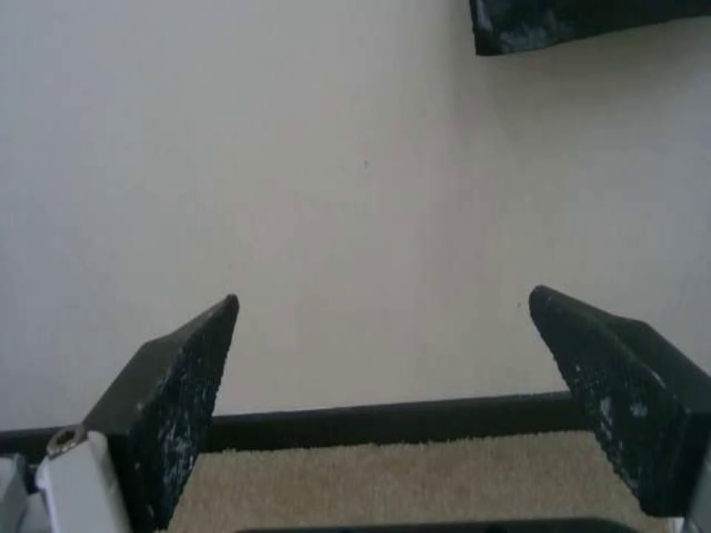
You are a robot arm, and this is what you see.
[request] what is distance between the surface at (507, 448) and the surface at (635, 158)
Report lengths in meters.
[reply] 0.328 m.
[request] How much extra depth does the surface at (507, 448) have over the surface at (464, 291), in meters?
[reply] 0.070 m.
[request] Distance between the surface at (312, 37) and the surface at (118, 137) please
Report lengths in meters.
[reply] 0.241 m.
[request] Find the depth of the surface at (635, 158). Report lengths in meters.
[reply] 0.391 m.
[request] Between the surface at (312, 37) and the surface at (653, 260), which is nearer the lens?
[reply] The surface at (312, 37).
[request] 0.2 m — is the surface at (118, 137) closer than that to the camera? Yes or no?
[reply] No.
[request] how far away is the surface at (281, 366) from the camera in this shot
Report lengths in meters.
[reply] 0.512 m.
